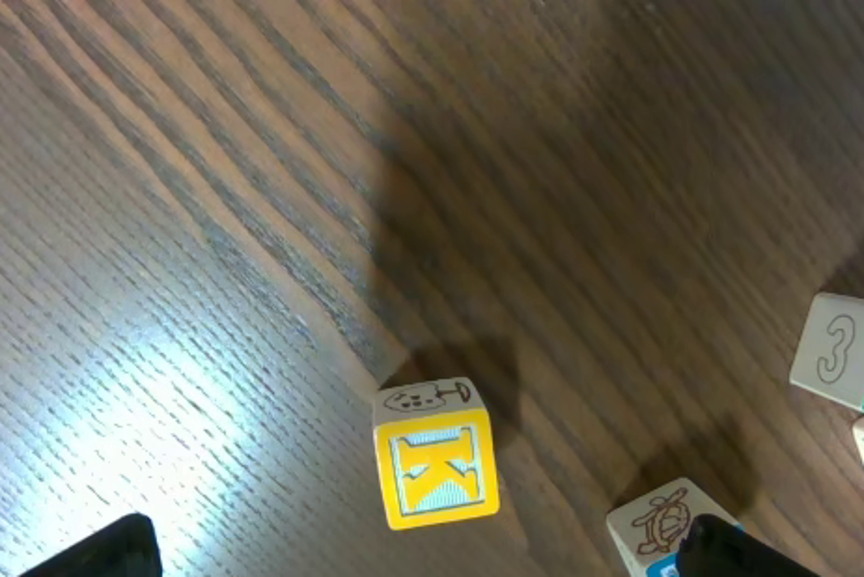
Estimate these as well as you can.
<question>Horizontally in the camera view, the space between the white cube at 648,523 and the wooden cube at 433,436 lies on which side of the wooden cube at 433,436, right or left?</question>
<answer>right</answer>
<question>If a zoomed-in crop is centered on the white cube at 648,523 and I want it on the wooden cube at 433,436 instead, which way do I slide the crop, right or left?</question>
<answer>left</answer>
